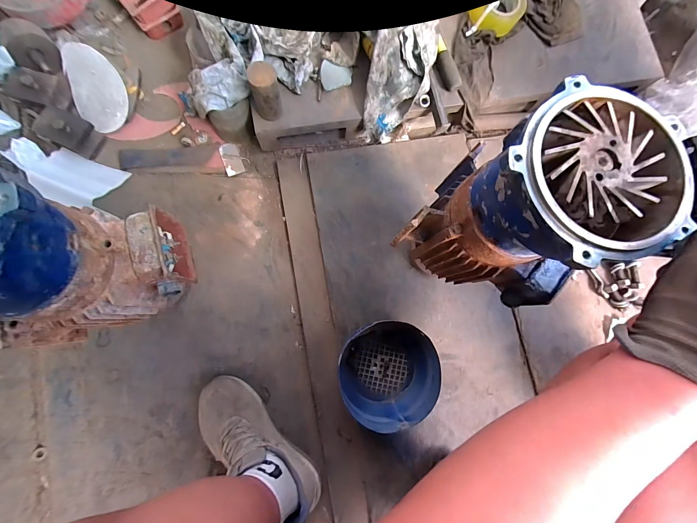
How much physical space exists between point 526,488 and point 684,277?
19.3 cm

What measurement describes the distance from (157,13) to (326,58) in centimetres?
42.9

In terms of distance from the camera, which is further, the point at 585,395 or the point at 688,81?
the point at 688,81

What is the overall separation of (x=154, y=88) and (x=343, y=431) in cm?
88.5

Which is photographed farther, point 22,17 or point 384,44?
point 22,17

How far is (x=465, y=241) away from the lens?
0.41 meters

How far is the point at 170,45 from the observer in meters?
0.74

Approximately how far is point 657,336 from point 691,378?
0.111 ft

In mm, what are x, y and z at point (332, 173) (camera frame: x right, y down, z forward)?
(-37, -206, 716)

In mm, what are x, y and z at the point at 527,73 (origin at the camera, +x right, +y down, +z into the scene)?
(420, -442, 715)

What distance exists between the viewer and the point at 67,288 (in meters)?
0.34

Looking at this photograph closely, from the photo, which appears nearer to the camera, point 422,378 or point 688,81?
point 422,378

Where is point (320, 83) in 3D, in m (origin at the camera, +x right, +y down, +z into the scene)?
(-0.060, -0.382, 0.654)

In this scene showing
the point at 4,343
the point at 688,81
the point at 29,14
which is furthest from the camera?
the point at 688,81

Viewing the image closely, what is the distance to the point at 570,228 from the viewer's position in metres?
0.26

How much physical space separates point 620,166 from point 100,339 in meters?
0.87

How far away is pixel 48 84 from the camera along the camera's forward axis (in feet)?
2.10

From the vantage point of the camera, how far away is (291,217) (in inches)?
27.65

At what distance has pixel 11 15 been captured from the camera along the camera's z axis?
64.3 centimetres

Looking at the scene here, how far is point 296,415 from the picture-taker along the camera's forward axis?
25.09 inches

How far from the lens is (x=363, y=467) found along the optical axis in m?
0.62

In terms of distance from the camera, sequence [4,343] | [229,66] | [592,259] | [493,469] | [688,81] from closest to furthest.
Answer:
[493,469], [592,259], [4,343], [229,66], [688,81]

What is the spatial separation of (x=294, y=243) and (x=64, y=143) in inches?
20.30
